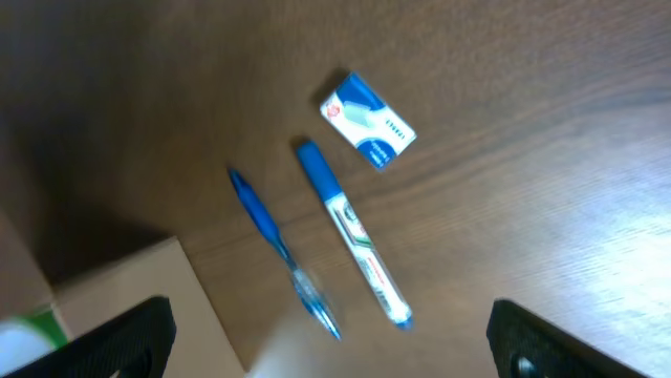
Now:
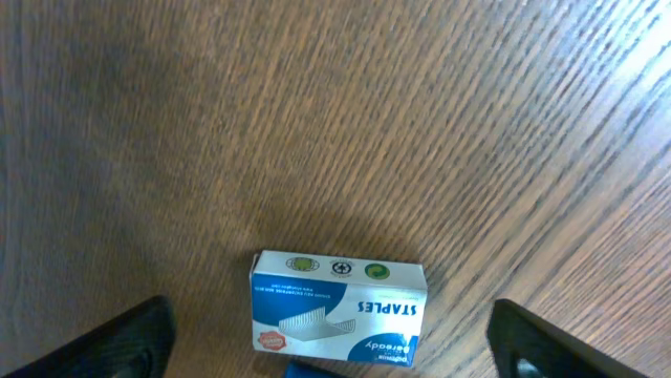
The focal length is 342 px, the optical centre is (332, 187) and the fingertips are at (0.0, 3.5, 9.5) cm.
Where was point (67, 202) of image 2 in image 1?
out of view
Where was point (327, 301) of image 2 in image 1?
[373, 105]
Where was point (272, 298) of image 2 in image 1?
[352, 87]
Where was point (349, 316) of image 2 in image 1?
[377, 120]
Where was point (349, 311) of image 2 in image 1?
[379, 117]
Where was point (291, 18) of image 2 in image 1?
out of view
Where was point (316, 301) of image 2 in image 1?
[369, 102]
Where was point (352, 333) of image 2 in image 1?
[371, 130]
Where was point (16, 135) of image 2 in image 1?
out of view
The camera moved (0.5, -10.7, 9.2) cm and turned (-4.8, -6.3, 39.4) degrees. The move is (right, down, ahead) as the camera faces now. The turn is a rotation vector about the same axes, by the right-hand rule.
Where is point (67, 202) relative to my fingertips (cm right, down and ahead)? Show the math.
Same point in image 1: out of view, so can't triangulate
Depth ≈ 11.3 cm
Right of the camera = (x - centre x) * depth / focal length = (67 - 332) * 11.3 / 342 = -8.8 cm
Down from the camera = (y - centre y) * depth / focal length = (202 - 187) * 11.3 / 342 = 0.5 cm
Offset = (right, down, depth) - fingertips = (-8.8, 0.5, 11.3) - (0.0, 3.5, 9.5) = (-8.8, -3.0, 1.8) cm
Between the fingers? no
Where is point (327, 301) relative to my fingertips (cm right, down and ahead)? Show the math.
Same point in image 1: (373, 105)
Lens distortion: small
Corrected for the turn = (373, 105) rotated by (4.8, 6.3, -39.4) degrees = (337, 55)
Parallax in y = 55 - 301 = -246 px
Pixels from centre = 55 - 187 = -132 px
Depth = (focal length * move down - pixels from centre * move ahead) / parallax = (342 * (-10.7) - (-132) * 9.2) / (-246) = (-3659.4 - (-1214.4)) / (-246) = -2445 / (-246) = 9.9 cm
Right of the camera = (x - centre x) * depth / focal length = (327 - 332) * 9.9 / 342 = -0.1 cm
Down from the camera = (y - centre y) * depth / focal length = (301 - 187) * 9.9 / 342 = 3.3 cm
Offset = (right, down, depth) - fingertips = (-0.1, 3.3, 9.9) - (0.0, 3.5, 9.5) = (-0.1, -0.2, 0.4) cm
Between the fingers? maybe
